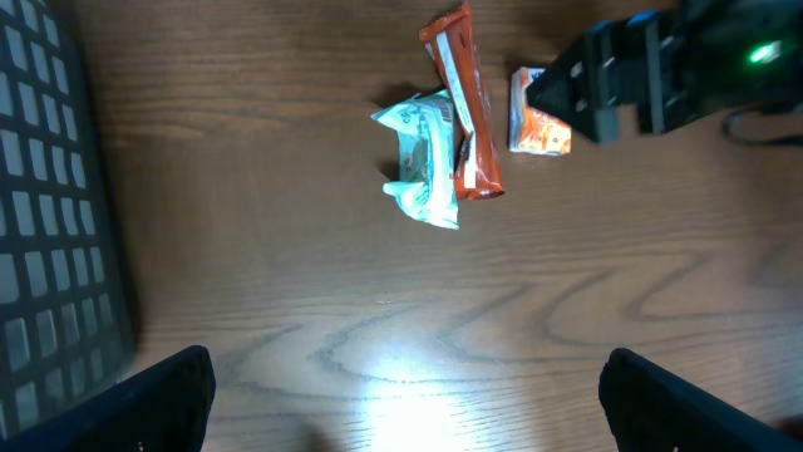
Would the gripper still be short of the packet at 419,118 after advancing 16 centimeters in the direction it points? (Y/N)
Y
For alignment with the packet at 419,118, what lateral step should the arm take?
right by 1.3 centimeters
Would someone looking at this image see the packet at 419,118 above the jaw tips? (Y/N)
Y
